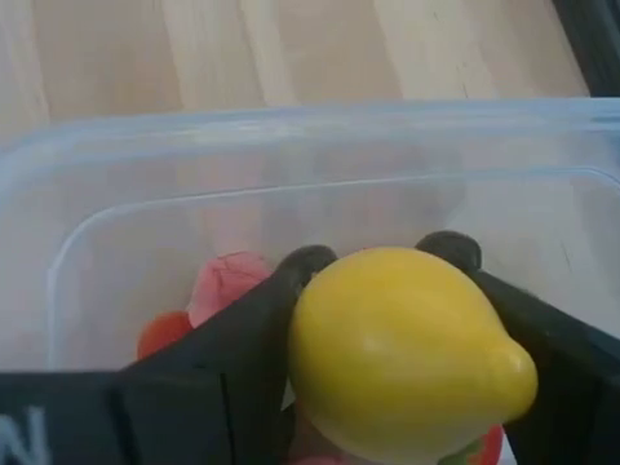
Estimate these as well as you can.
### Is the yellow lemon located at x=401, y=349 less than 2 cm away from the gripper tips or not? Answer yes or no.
no

